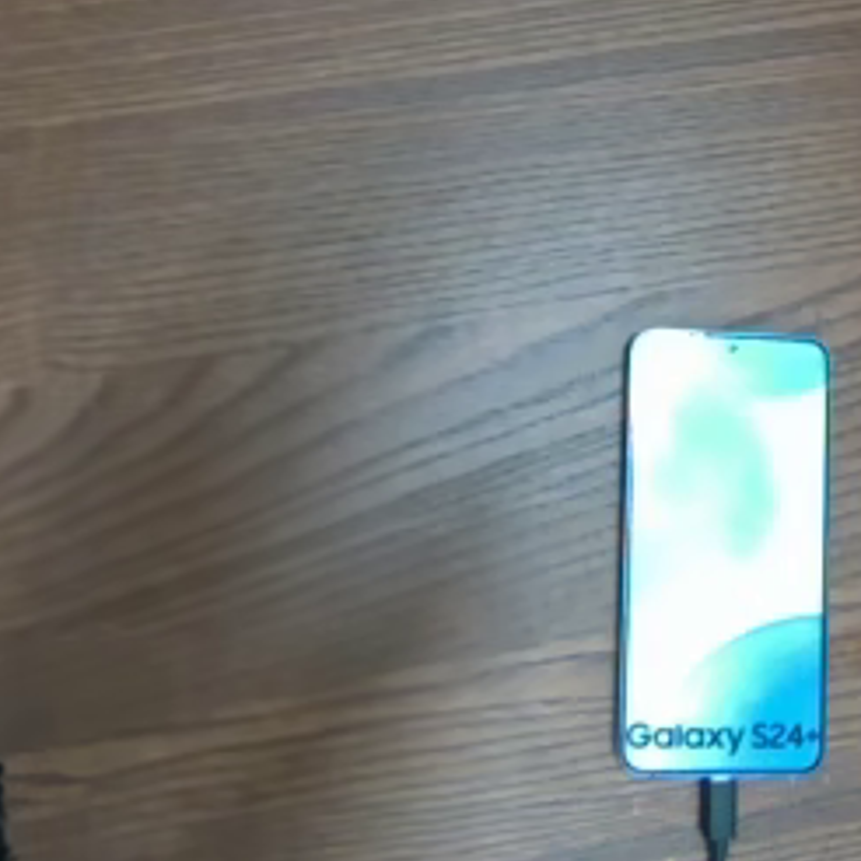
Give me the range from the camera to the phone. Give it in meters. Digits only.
0.412
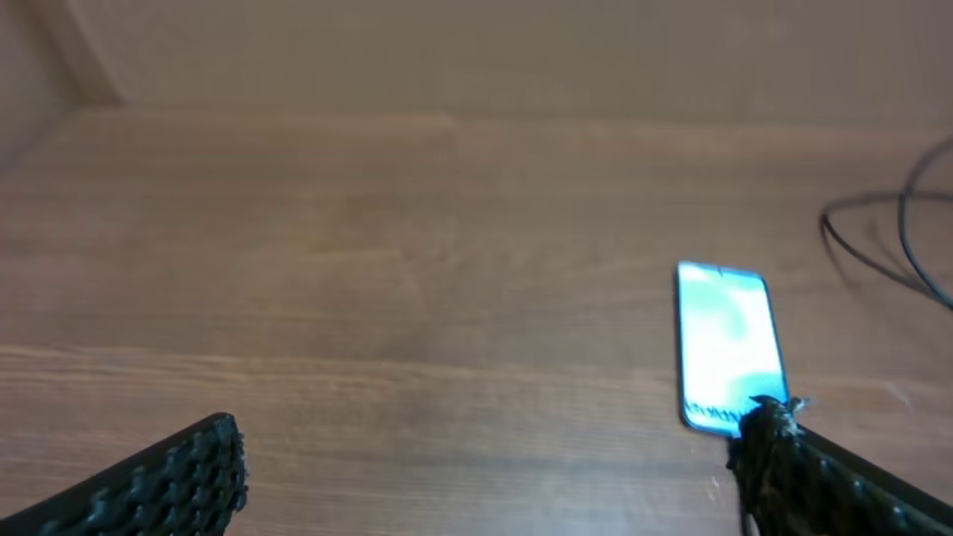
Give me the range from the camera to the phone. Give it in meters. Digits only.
0.377
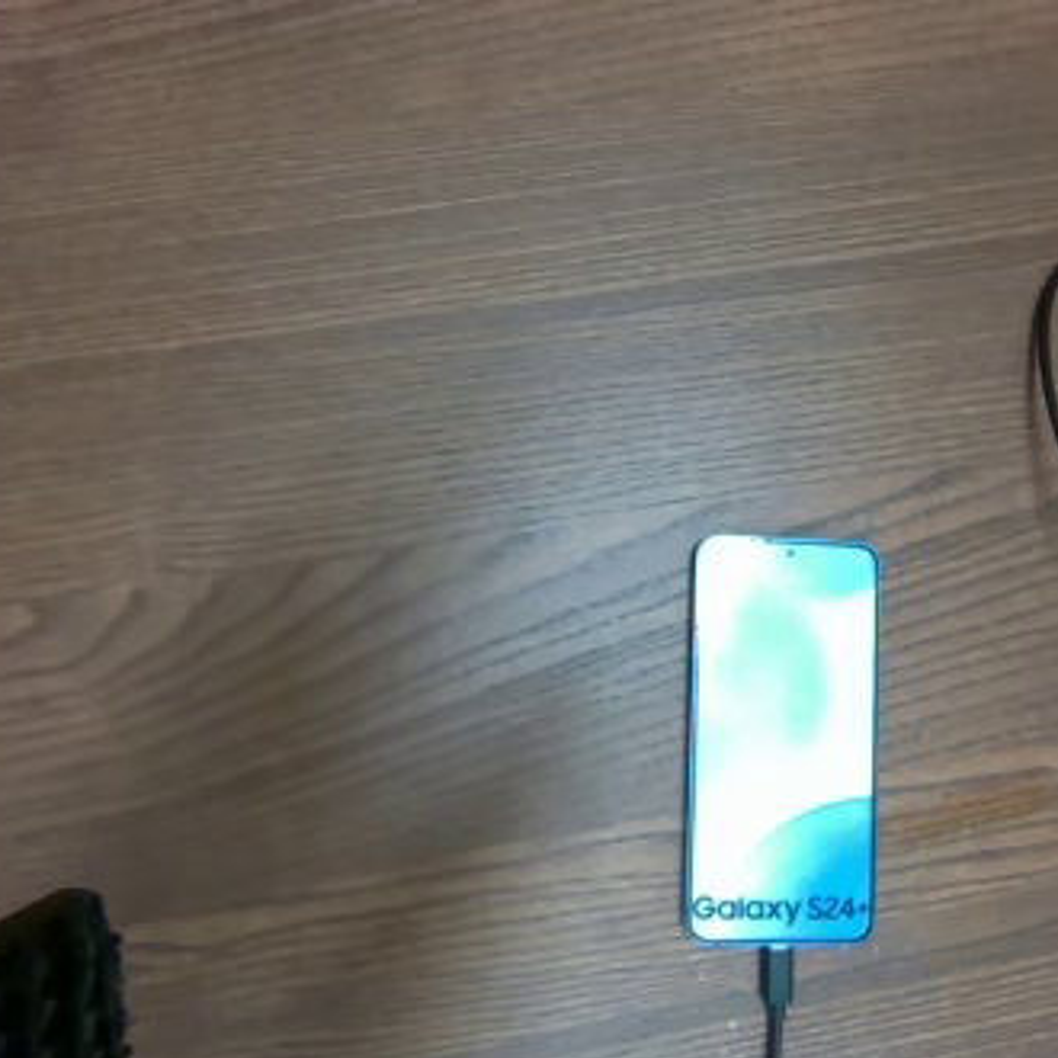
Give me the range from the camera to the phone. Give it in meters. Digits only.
0.411
